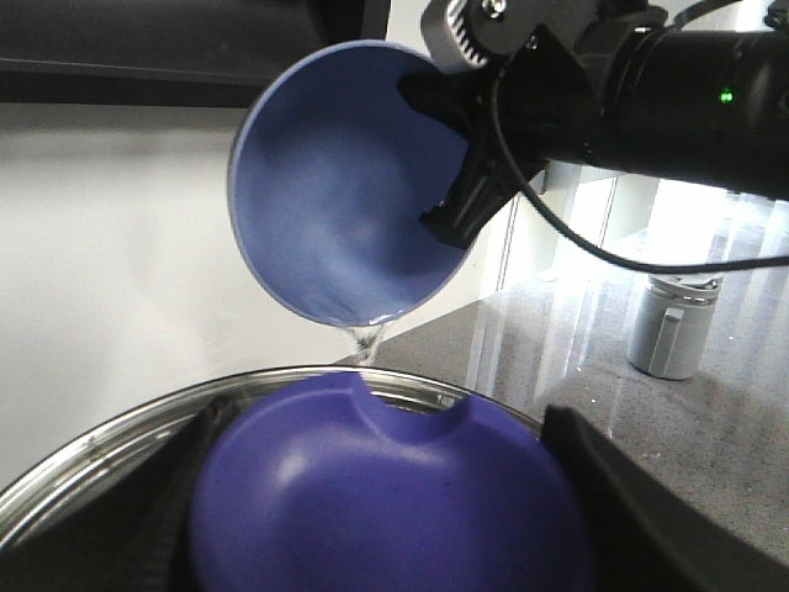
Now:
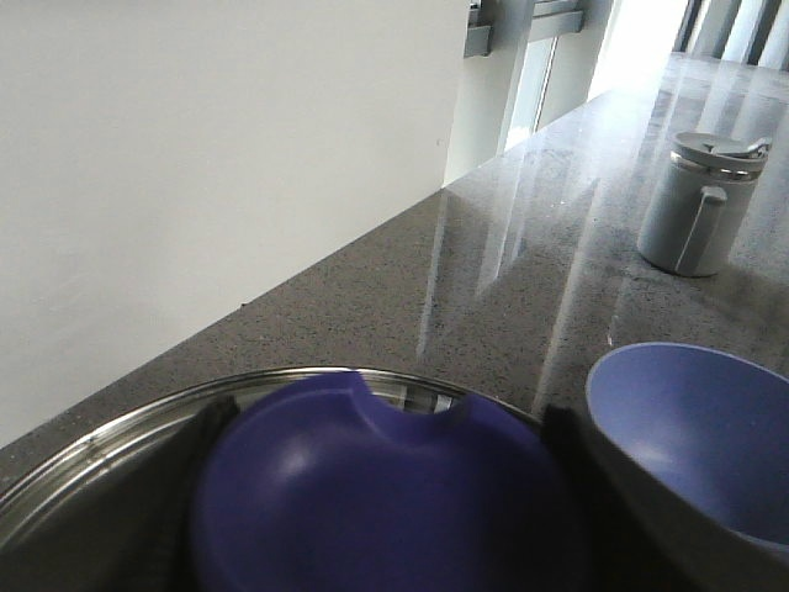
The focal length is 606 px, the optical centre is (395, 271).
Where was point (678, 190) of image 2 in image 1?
[652, 311]
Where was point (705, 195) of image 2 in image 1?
[666, 314]
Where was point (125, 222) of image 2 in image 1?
[258, 303]
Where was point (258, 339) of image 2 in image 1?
hidden
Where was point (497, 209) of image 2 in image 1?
[520, 318]
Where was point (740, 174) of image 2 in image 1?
[698, 300]
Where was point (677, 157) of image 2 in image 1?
[651, 286]
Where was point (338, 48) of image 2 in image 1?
hidden
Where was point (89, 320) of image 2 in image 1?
[230, 361]
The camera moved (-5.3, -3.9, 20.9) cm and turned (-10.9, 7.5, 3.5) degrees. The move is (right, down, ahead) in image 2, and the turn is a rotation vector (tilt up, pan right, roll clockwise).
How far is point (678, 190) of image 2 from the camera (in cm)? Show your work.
In image 1: (652, 311)
Lens distortion: small
With the camera's turn undone = (652, 311) rotated by (10.9, -7.5, -3.5) degrees = (563, 183)
Parallax in x = 563 - 678 = -115 px
Pixels from centre = 563 - 395 = 168 px
Depth = (focal length * move right - pixels from centre * move ahead) / parallax = (606 * (-5.3) - 168 * 20.9) / (-115) = (-3211.8 - 3511.2) / (-115) = -6723 / (-115) = 58.5 cm
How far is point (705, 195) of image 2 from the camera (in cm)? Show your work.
In image 1: (666, 314)
Lens distortion: small
With the camera's turn undone = (666, 314) rotated by (10.9, -7.5, -3.5) degrees = (576, 185)
Parallax in x = 576 - 705 = -129 px
Pixels from centre = 576 - 395 = 181 px
Depth = (focal length * move right - pixels from centre * move ahead) / parallax = (606 * (-5.3) - 181 * 20.9) / (-129) = (-3211.8 - 3782.9) / (-129) = -6994.7 / (-129) = 54.2 cm
